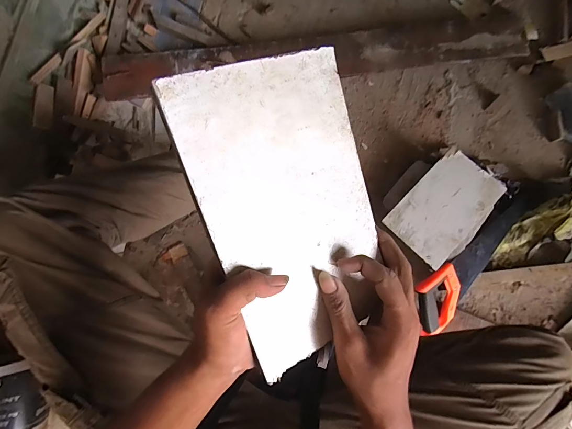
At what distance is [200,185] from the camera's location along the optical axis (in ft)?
0.737

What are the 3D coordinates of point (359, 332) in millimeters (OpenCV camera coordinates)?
(62, 99, 266)

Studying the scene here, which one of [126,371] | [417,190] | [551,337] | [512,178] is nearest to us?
[126,371]

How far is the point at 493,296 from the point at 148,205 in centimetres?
75.7

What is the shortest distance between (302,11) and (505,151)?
0.648 m

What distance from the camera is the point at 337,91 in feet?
0.892

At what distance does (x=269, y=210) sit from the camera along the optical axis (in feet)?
0.832

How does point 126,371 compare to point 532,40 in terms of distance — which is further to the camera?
point 532,40

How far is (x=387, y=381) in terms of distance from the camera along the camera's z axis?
0.254 metres

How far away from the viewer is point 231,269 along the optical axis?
0.241 m

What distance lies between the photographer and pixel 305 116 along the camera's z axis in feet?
0.849

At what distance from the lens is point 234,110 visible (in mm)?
230

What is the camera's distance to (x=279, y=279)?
24.5 cm

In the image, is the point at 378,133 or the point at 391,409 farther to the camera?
the point at 378,133

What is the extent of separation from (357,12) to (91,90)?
72.2cm

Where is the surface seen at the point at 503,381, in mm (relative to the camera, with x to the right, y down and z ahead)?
(283, 218, 414)

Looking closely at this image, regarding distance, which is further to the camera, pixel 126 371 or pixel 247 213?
pixel 126 371

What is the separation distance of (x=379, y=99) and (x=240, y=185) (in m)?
0.704

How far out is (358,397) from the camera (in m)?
0.265

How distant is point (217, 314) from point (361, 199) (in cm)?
16.2

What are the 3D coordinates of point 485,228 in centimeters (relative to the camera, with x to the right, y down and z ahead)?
(44.5, 3.2, 70.6)

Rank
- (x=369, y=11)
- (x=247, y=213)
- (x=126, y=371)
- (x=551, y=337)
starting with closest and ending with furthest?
(x=247, y=213) < (x=126, y=371) < (x=551, y=337) < (x=369, y=11)

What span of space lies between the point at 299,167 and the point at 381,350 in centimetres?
16.3
